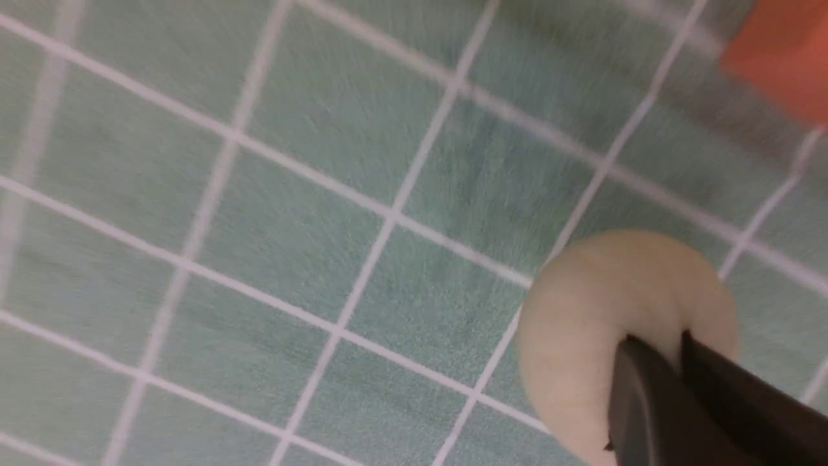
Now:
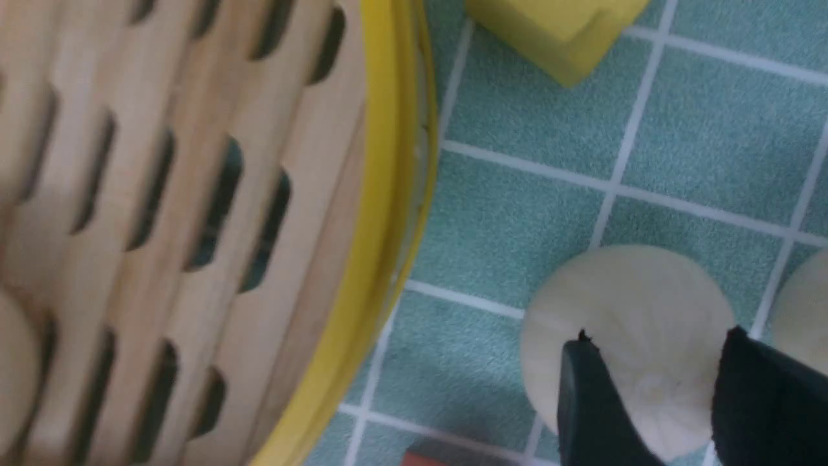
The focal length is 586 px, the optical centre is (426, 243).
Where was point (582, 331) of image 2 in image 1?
moved
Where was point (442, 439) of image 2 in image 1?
out of view
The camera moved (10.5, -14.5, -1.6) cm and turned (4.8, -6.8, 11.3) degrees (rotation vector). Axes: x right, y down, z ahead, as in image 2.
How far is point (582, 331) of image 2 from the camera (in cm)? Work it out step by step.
Match in image 1: it moved, so can't triangulate
Estimated depth: about 12.5 cm
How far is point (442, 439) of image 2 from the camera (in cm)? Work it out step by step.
Match in image 1: out of view, so can't triangulate
Estimated depth: about 17.0 cm
